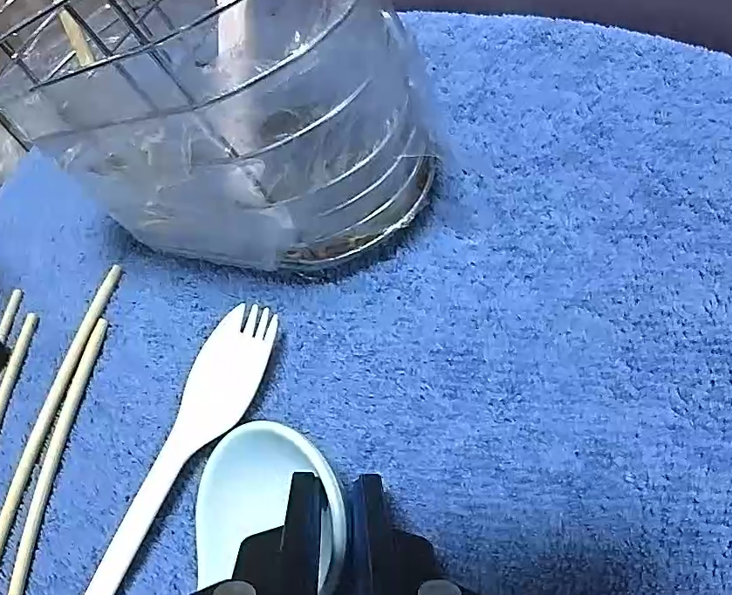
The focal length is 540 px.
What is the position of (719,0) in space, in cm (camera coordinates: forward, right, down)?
(17.0, 15.4, -13.3)

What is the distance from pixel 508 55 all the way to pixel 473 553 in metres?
0.195

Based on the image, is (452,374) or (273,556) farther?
(452,374)

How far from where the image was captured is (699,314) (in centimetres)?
12.7

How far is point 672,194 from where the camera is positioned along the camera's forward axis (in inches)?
5.91

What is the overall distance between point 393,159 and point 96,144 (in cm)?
9.0

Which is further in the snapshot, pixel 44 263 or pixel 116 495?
pixel 44 263

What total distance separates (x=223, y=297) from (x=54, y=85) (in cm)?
9.4

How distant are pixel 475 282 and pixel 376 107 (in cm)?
5.8

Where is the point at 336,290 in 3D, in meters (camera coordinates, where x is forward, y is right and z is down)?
(0.171, -0.009, -0.002)

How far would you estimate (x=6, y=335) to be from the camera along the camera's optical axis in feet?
0.728

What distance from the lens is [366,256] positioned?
0.572ft

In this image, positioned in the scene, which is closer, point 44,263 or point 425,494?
point 425,494

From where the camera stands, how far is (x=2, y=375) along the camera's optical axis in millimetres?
209

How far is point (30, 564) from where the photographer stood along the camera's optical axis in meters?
0.148

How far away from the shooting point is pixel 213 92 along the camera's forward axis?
11.2cm

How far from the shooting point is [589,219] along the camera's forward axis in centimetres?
15.5

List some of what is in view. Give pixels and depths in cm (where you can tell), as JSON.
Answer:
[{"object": "white fork", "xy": [192, 428], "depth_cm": 15.1}, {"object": "wire utensil holder", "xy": [218, 132]}, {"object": "pale blue spoon", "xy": [253, 489], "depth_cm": 12.9}]
